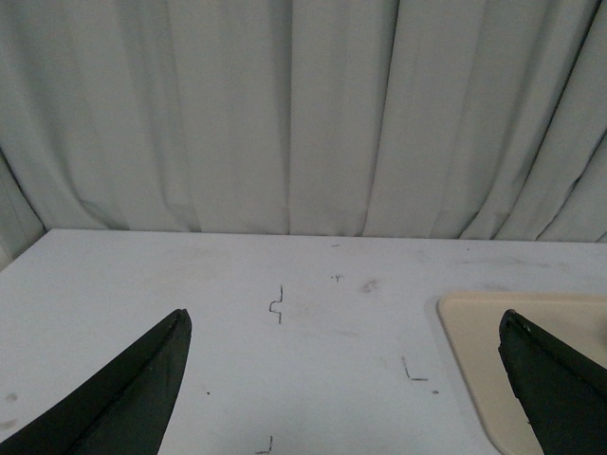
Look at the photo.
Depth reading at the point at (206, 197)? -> Approximately 57.1 cm.
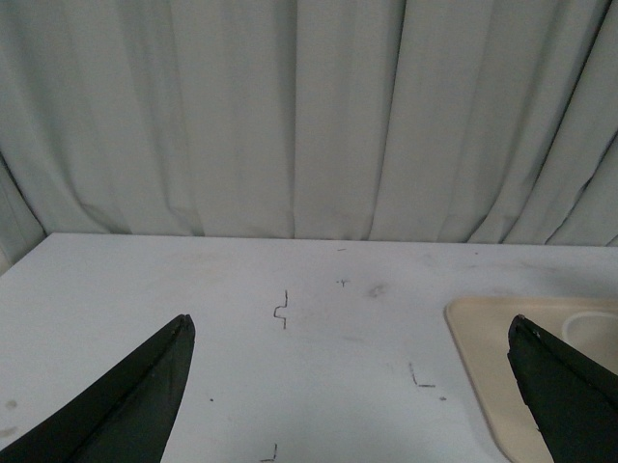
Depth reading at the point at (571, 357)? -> Approximately 8.2 cm.
